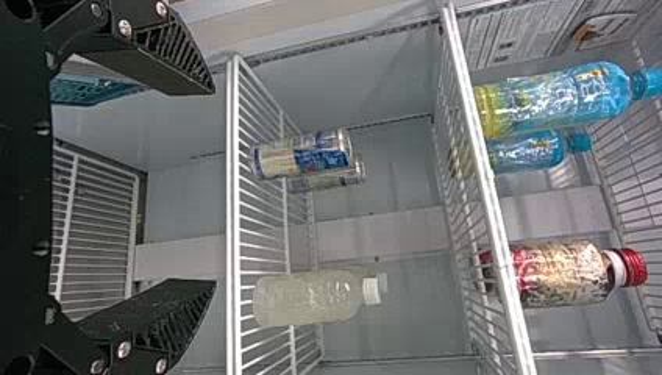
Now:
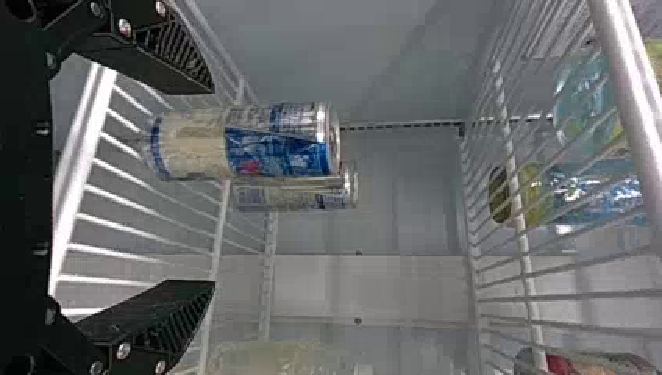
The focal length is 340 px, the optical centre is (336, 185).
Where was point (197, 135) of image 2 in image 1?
[278, 154]
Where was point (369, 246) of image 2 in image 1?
[378, 208]
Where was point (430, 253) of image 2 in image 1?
[420, 207]
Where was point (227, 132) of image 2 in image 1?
[294, 151]
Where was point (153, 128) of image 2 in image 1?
[255, 154]
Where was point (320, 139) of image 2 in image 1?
[342, 149]
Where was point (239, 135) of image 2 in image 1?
[301, 152]
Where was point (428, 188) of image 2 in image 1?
[414, 162]
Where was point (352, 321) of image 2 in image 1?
[372, 259]
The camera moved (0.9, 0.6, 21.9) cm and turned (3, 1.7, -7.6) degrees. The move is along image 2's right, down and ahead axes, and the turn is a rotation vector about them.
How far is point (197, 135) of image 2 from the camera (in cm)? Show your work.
Same point in image 1: (278, 154)
Lens distortion: small
Corrected for the turn = (278, 154) rotated by (-3, -1.7, 7.6) degrees = (271, 164)
Parallax in x = 271 - 197 = 74 px
Pixels from centre = 271 - 336 = -65 px
Depth = (focal length * move right - pixels from centre * move ahead) / parallax = (340 * 0.9 - (-65) * 21.9) / 74 = (306 - (-1423.5)) / 74 = 1729.5 / 74 = 23.4 cm
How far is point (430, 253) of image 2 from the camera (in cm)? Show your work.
Same point in image 1: (420, 207)
Lens distortion: small
Corrected for the turn = (420, 207) rotated by (-3, -1.7, 7.6) degrees = (405, 235)
Parallax in x = 405 - 430 = -25 px
Pixels from centre = 405 - 336 = 69 px
Depth = (focal length * move right - pixels from centre * move ahead) / parallax = (340 * 0.9 - 69 * 21.9) / (-25) = (306 - 1511.1) / (-25) = -1205.1 / (-25) = 48.2 cm
